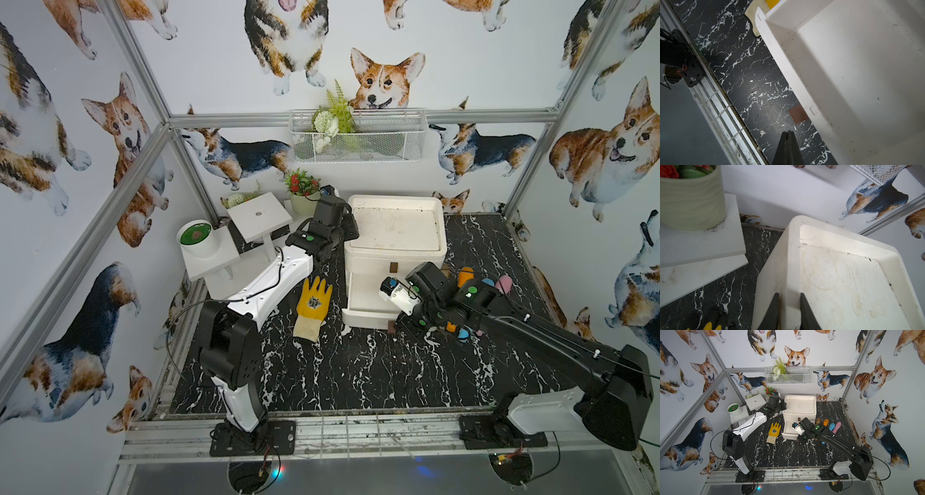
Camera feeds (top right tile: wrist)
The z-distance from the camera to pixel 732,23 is 29.3 cm.
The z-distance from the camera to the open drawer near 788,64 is 10.8 cm.
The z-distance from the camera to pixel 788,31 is 16.0 cm.
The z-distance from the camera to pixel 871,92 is 14.5 cm.
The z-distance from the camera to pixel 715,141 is 28.6 cm.
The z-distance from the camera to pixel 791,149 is 7.0 cm.
